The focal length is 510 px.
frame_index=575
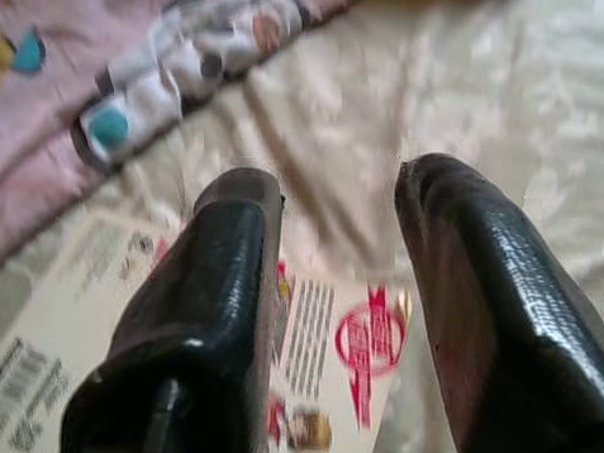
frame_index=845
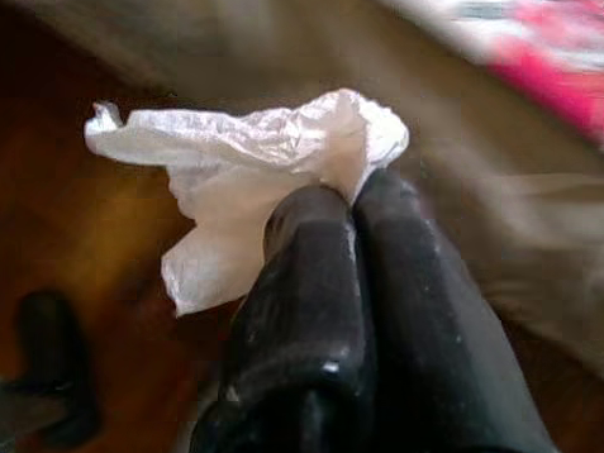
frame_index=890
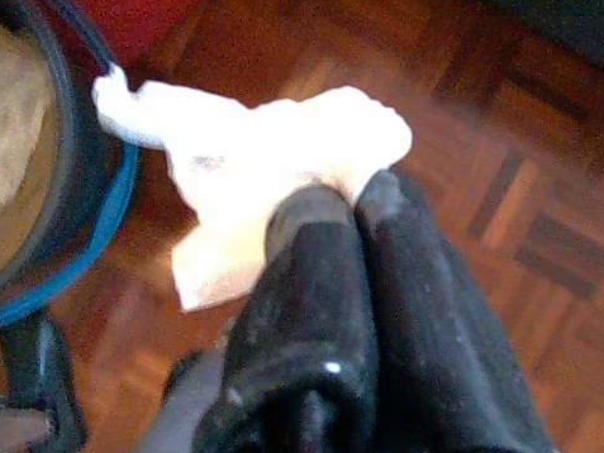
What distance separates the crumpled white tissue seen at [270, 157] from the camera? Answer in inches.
4.0 inches
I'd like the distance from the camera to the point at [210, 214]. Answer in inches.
4.3 inches
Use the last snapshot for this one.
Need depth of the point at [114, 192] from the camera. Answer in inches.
19.3 inches
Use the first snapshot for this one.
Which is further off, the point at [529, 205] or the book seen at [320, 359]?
The point at [529, 205]
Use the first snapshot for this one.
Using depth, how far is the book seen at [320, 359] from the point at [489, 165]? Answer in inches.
7.0 inches
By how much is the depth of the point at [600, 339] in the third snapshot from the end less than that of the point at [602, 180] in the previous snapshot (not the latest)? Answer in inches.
7.2 inches
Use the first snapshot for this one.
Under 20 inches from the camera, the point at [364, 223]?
Yes
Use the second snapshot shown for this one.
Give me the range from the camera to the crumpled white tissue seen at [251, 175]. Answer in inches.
3.9 inches
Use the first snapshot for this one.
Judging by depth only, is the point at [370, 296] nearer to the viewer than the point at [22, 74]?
Yes
